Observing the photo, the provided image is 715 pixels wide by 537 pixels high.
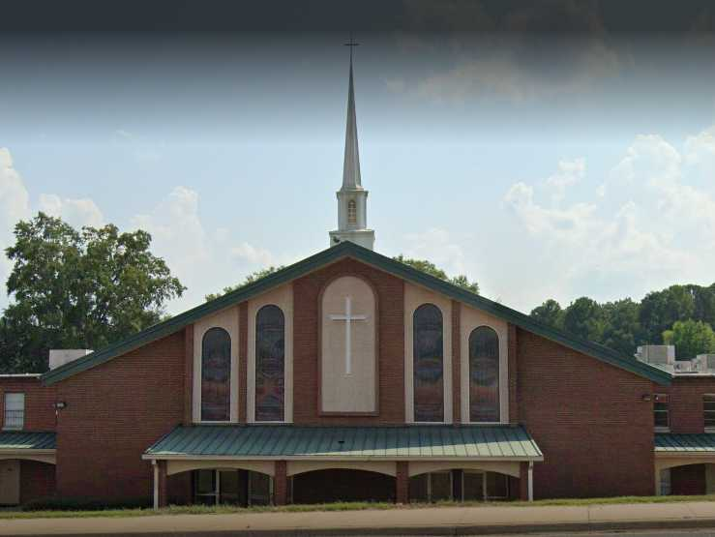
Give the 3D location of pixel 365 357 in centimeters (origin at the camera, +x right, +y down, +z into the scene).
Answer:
(23, 268, 3172)

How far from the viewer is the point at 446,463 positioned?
96.1 ft

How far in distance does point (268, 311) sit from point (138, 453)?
5.87m

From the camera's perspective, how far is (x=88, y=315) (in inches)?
2559

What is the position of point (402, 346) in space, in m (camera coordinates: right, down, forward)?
(1.36, 2.34, 31.56)

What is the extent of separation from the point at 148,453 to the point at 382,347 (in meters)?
7.47

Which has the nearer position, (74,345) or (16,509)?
(16,509)

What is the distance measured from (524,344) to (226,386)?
9110 mm

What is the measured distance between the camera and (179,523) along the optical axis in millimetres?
23641

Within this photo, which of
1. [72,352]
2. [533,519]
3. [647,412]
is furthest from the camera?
[72,352]

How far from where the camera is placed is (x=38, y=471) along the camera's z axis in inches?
1423

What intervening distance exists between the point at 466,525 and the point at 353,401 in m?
10.1

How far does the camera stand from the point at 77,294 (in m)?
64.4

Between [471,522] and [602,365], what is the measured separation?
413 inches

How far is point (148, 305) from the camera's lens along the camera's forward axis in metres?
66.9

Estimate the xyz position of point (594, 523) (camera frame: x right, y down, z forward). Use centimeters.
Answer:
(487, 524, 2166)

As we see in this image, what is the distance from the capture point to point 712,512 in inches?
881

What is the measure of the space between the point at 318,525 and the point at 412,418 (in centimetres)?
917

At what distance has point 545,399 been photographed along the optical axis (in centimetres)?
3142

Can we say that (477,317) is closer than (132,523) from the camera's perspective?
No

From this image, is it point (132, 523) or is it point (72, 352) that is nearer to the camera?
point (132, 523)

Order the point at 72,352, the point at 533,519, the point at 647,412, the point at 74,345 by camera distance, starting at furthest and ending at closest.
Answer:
the point at 74,345 > the point at 72,352 > the point at 647,412 > the point at 533,519

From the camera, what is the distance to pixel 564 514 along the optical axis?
22.9m
